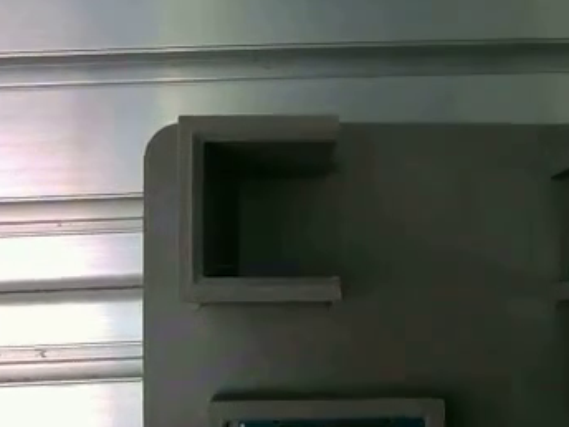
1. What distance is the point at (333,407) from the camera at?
In this image, the depth of the point at (333,407) is roughly 6.1 in.
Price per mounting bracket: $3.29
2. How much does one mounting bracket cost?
One mounting bracket costs $3.29.
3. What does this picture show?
A dark grey board with raised, wall-like frames on it rests on a shiny, grooved metal surface.
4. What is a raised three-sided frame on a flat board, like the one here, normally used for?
Holding a part in place
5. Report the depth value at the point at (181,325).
The point at (181,325) is at a depth of 6.6 in.
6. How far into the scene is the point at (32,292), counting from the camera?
From the lens, the point at (32,292) is about 7.0 in away.
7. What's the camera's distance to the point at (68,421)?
From where the picture was taken, the point at (68,421) is about 6.7 in away.
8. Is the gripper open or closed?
No gripper can be seen in the photo, so it's impossible to tell.
